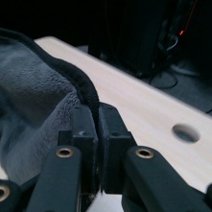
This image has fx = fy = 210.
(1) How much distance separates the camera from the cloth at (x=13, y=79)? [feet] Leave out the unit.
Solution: 0.6
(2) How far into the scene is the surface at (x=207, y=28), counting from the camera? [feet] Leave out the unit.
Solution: 5.7
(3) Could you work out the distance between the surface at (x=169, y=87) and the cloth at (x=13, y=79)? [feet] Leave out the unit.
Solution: 5.9
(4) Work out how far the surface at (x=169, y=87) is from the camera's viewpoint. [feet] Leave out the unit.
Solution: 6.2
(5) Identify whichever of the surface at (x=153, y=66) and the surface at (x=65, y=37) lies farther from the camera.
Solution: surface at (x=153, y=66)
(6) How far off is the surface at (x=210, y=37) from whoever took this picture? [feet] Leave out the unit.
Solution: 5.6
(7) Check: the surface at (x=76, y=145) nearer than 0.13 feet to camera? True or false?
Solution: false
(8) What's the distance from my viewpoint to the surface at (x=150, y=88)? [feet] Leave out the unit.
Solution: 1.8
